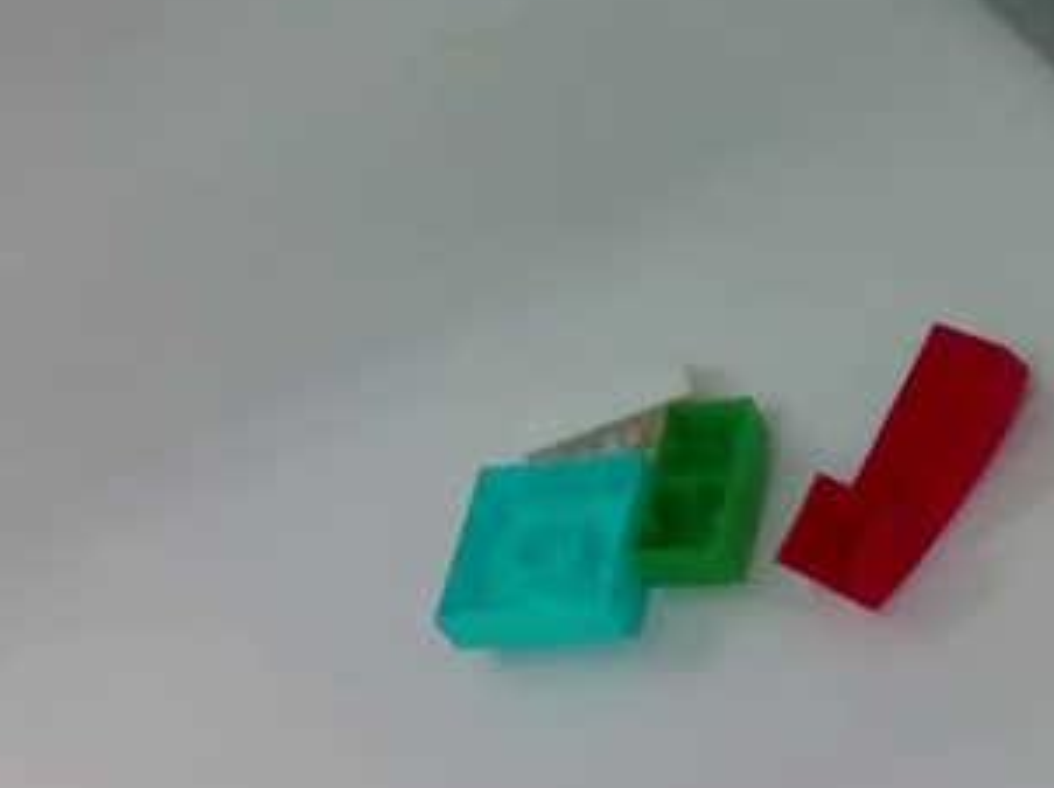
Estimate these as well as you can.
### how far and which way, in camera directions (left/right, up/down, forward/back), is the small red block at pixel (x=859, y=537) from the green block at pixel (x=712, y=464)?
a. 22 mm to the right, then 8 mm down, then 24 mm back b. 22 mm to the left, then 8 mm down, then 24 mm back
a

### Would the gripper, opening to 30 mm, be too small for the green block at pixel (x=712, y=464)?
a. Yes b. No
b

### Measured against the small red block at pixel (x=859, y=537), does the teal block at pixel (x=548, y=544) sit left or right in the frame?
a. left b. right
a

